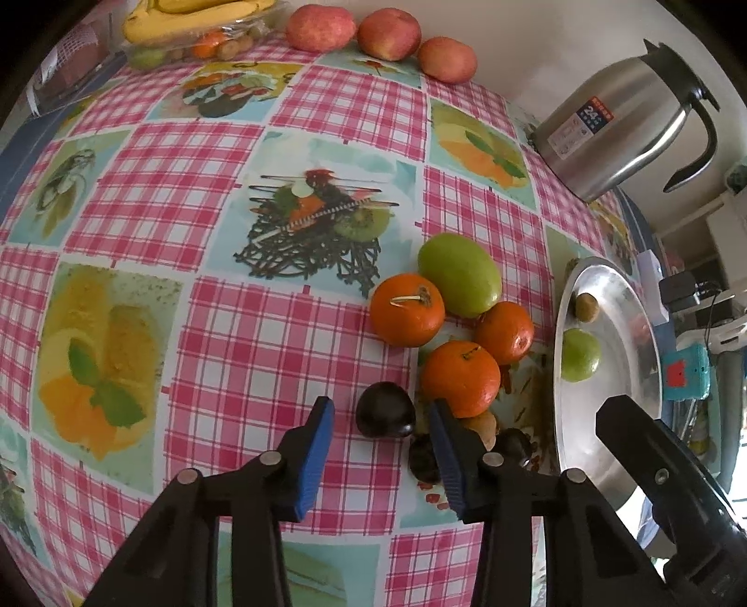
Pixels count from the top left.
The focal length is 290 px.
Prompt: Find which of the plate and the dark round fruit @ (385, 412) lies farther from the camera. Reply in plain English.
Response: Given the plate and the dark round fruit @ (385, 412), the farther one from the lens is the plate.

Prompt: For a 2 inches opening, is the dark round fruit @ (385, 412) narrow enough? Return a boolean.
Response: True

